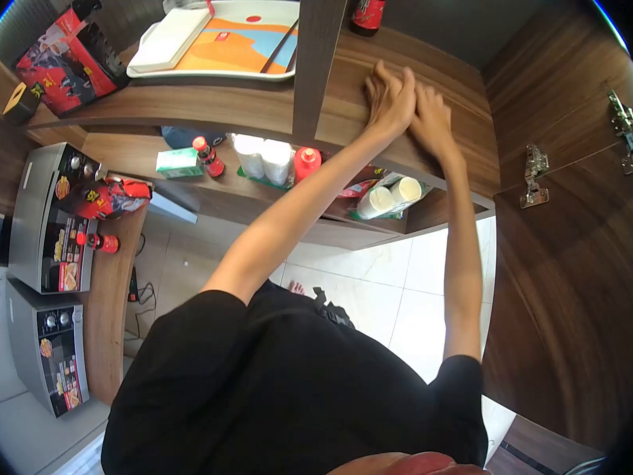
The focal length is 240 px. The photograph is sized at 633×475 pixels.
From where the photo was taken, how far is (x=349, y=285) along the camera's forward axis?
151.9 cm

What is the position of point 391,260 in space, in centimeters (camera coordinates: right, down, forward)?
(51.1, 15.8, 160.7)

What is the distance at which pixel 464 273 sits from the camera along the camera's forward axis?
0.300 metres

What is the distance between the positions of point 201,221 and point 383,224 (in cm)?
123.9

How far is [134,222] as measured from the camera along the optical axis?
2.213 feet

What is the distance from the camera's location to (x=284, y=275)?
147.5 cm

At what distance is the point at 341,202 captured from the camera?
0.771 metres

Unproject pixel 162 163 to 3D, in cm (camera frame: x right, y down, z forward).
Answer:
(-48.5, -23.4, 62.7)

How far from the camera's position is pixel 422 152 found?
346 mm

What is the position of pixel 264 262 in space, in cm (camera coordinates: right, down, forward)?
(-6.0, 2.9, 27.4)

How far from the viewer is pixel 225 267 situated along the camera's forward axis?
0.254 metres

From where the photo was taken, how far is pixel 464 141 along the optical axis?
352 mm

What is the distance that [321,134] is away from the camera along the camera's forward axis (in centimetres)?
32.6
